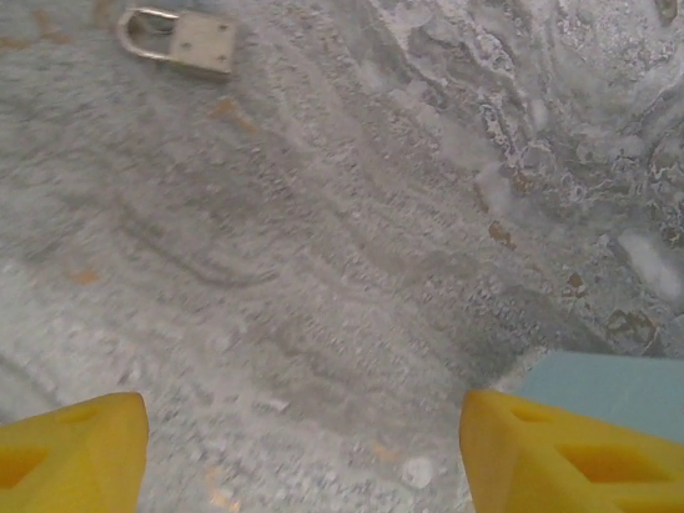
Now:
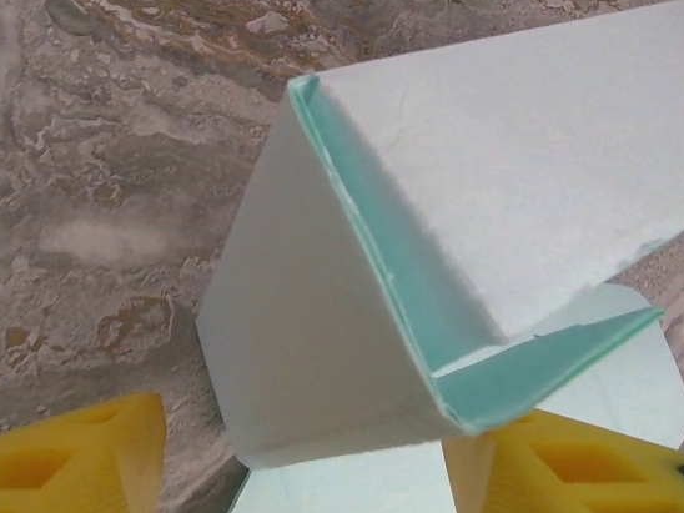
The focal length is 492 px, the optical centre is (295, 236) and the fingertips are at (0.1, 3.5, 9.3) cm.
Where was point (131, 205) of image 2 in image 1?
[677, 253]
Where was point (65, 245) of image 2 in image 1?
[630, 248]
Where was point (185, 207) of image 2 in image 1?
out of view
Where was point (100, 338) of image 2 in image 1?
[609, 320]
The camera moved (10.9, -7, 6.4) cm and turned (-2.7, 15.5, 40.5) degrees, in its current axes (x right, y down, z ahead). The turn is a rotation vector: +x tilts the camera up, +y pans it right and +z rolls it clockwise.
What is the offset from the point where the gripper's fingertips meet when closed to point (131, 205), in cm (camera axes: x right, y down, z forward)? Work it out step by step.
Same point in image 1: (677, 253)
Lens distortion: small
Without the rotation = (677, 253) rotated by (2.7, -15.5, -40.5) degrees = (435, 52)
Parallax in x = 435 − 131 = 304 px
Pixels from centre = 435 − 295 = 140 px
Depth = (focal length × move right − pixels from centre × move ahead) / parallax = (492 × 10.9 − 140 × 6.4) / 304 = (5362.8 − 896) / 304 = 4466.8 / 304 = 14.7 cm
Right of the camera = (x − centre x) × depth / focal length = (131 − 295) × 14.7 / 492 = -4.9 cm
Down from the camera = (y − centre y) × depth / focal length = (205 − 236) × 14.7 / 492 = -0.9 cm
From the fingertips = (right, down, depth) − fingertips = (-4.9, -0.9, 14.7) − (0.1, 3.5, 9.3) = (-5.0, -4.4, 5.4) cm
Between the fingers? no
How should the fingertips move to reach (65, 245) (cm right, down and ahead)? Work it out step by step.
Same point in image 1: (630, 248)
Lens distortion: small
Without the rotation = (630, 248) rotated by (2.7, -15.5, -40.5) degrees = (404, 72)
Parallax in x = 404 − 65 = 339 px
Pixels from centre = 404 − 295 = 109 px
Depth = (focal length × move right − pixels from centre × move ahead) / parallax = (492 × 10.9 − 109 × 6.4) / 339 = (5362.8 − 697.6) / 339 = 4665.2 / 339 = 13.8 cm
Right of the camera = (x − centre x) × depth / focal length = (65 − 295) × 13.8 / 492 = -6.5 cm
Down from the camera = (y − centre y) × depth / focal length = (245 − 236) × 13.8 / 492 = 0.3 cm
From the fingertips = (right, down, depth) − fingertips = (-6.5, 0.3, 13.8) − (0.1, 3.5, 9.3) = (-6.6, -3.2, 4.5) cm
Between the fingers? no
